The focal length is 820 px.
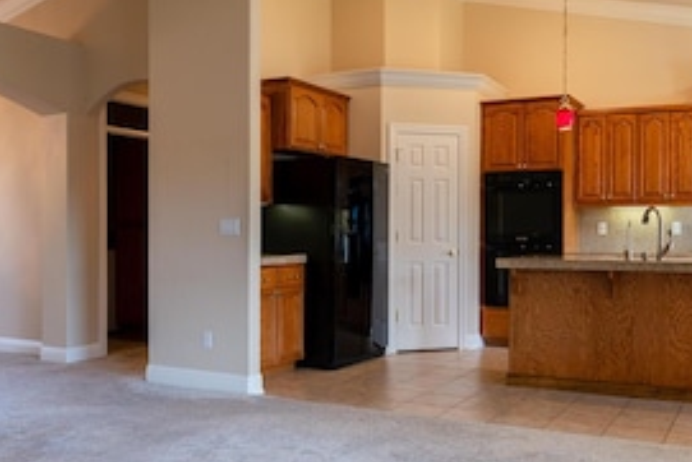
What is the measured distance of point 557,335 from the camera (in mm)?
6066

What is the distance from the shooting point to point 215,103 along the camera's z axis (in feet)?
19.2

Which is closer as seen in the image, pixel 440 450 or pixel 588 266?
pixel 440 450

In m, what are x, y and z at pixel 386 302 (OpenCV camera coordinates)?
(0.35, 0.64, 7.58)

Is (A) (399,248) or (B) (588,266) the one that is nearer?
(B) (588,266)

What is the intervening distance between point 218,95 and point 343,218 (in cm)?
157

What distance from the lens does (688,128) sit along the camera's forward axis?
7805mm

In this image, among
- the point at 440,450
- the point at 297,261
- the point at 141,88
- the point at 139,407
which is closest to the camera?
the point at 440,450

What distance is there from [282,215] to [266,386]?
5.14 feet

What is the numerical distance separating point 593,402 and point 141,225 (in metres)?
5.25

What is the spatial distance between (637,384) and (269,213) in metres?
3.13

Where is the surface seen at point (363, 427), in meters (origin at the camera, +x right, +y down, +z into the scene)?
(0.09, 1.12, 4.80)

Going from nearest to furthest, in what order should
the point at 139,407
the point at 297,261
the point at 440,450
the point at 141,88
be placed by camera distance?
1. the point at 440,450
2. the point at 139,407
3. the point at 297,261
4. the point at 141,88

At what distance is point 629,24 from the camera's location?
8207mm

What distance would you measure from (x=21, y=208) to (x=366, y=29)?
3.71 metres

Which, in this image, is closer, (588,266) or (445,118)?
(588,266)

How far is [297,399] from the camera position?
562 cm

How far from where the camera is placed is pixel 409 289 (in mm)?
7681

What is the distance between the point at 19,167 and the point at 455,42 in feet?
14.9

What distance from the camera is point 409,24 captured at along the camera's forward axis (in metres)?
7.94

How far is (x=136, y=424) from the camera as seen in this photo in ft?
15.7

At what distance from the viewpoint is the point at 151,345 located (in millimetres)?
6085

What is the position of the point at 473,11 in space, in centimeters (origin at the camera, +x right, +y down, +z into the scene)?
(131, -230, 863)
